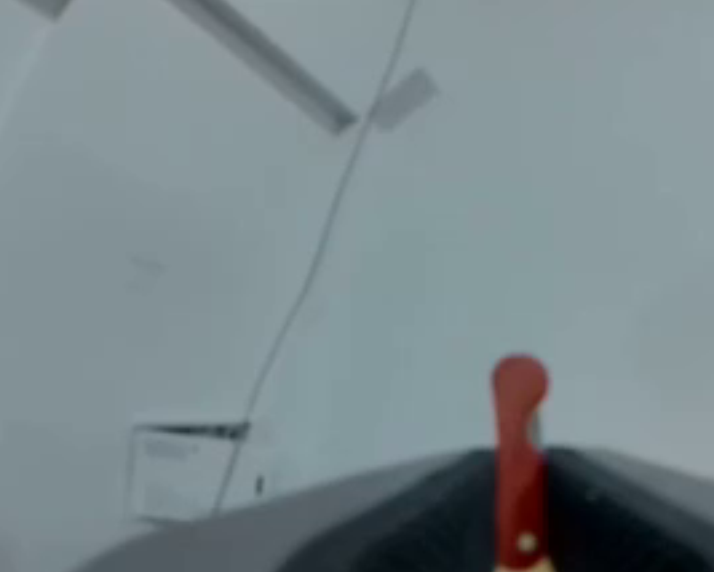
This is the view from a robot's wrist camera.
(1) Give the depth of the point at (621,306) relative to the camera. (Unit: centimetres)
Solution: 63.4
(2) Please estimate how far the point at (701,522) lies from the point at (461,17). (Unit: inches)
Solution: 51.6
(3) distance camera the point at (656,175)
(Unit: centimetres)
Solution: 62.6
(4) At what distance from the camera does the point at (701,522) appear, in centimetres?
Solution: 4.5
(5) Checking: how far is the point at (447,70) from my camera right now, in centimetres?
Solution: 100.8
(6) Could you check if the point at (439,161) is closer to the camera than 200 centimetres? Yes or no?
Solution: yes
